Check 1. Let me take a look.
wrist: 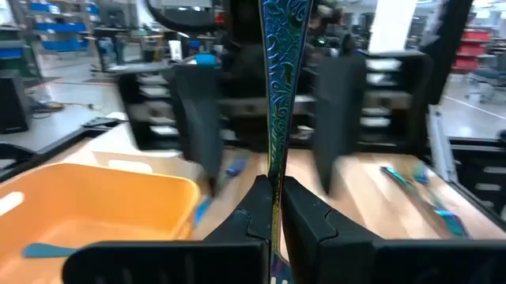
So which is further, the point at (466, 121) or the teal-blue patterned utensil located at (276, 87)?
the point at (466, 121)
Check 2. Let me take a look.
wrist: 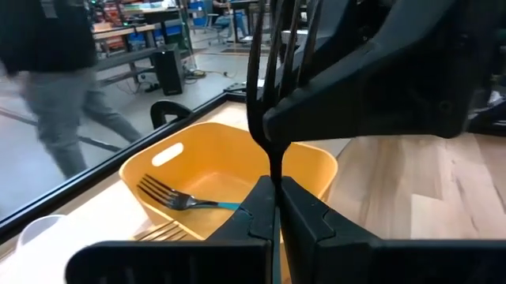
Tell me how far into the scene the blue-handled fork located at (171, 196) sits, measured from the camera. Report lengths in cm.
31.0cm
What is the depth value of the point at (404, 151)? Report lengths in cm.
39.6cm
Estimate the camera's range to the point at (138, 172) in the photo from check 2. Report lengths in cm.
29.2cm
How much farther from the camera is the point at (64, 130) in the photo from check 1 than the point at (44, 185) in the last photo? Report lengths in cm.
83.5cm
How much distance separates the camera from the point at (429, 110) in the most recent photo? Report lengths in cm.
10.1cm
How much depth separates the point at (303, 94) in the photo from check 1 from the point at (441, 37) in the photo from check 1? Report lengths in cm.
30.5cm
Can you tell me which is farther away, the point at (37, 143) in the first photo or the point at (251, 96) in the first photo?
the point at (37, 143) in the first photo
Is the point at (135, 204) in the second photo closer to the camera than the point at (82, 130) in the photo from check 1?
yep
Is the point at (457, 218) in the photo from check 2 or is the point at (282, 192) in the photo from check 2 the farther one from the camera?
the point at (457, 218) in the photo from check 2
